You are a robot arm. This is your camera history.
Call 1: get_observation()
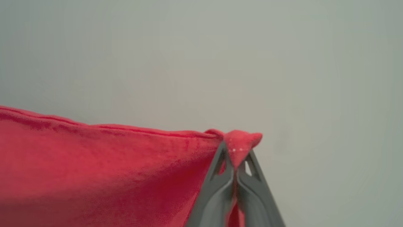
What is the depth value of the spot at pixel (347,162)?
30.7 centimetres.
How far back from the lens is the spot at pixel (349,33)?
31.1 centimetres.
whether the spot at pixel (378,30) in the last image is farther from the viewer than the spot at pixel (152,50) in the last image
No.
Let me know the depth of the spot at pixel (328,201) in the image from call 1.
31.7 centimetres.
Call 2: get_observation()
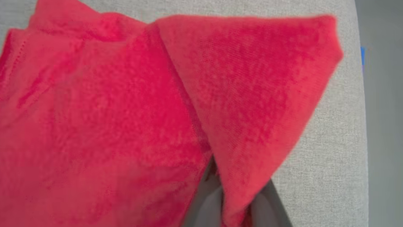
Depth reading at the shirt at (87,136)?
15.7 centimetres.
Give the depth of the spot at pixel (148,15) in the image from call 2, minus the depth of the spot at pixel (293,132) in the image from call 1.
-12.7 centimetres.
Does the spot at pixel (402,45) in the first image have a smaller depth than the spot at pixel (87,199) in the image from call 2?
No.
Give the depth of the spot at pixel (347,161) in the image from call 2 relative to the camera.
21.8 centimetres.
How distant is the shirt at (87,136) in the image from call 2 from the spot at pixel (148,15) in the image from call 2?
11.5 centimetres.
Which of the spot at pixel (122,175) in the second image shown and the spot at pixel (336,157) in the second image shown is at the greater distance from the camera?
The spot at pixel (336,157) in the second image shown.
